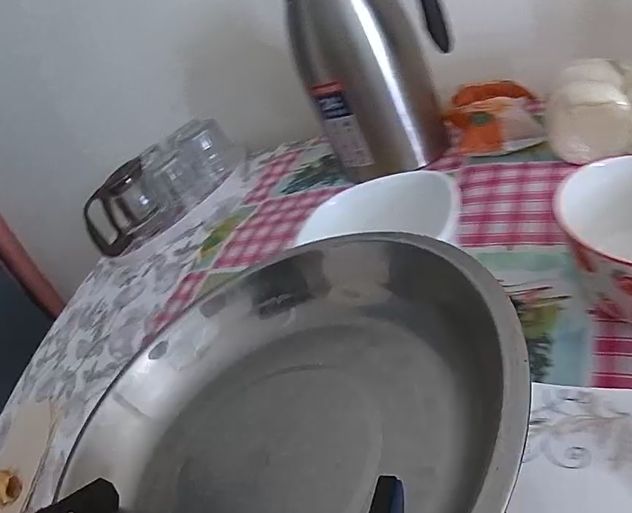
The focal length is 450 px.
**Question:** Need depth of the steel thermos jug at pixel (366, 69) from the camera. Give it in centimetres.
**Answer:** 40.3 centimetres

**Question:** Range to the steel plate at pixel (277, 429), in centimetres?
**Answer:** 17.9 centimetres

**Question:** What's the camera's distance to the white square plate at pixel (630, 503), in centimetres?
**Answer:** 13.4 centimetres

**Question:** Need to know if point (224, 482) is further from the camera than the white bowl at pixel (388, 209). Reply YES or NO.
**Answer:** NO

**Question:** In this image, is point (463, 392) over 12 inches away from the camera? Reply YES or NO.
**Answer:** NO

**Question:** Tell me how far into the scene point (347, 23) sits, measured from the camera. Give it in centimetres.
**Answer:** 38.6 centimetres

